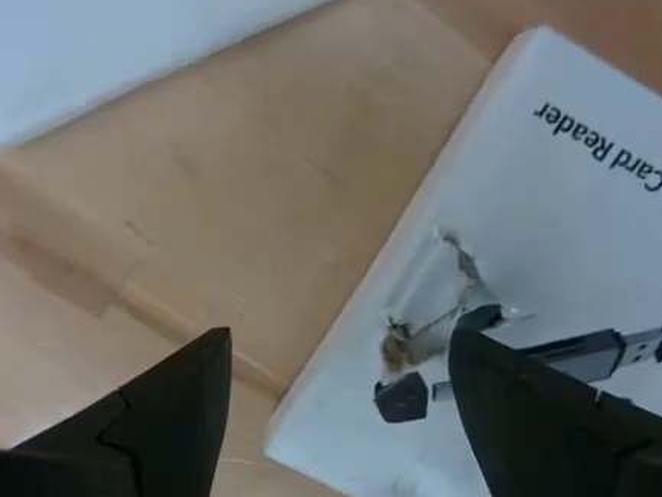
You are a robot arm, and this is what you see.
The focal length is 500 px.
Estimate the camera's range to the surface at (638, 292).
About 11.0 centimeters.
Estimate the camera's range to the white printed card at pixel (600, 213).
About 10.5 centimeters.
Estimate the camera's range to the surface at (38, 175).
About 12.0 centimeters.
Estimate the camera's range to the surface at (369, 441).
About 12.3 centimeters.
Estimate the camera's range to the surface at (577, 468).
About 6.7 centimeters.
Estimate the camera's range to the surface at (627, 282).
About 10.9 centimeters.
